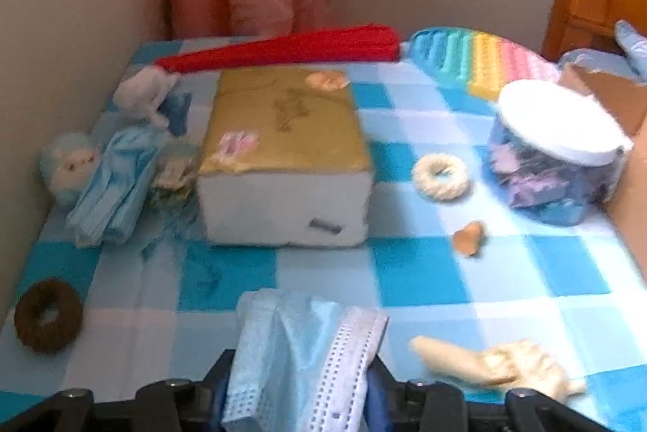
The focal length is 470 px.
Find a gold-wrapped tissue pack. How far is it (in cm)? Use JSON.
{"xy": [285, 143], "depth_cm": 25.6}
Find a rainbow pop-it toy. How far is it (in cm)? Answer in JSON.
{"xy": [483, 58], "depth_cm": 50.9}
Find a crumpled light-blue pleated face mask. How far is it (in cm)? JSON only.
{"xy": [304, 375], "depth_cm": 12.9}
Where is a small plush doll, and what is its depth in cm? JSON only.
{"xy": [72, 162], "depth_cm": 28.0}
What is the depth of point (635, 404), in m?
0.206
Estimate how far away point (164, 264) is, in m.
0.272
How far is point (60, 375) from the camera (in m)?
0.215
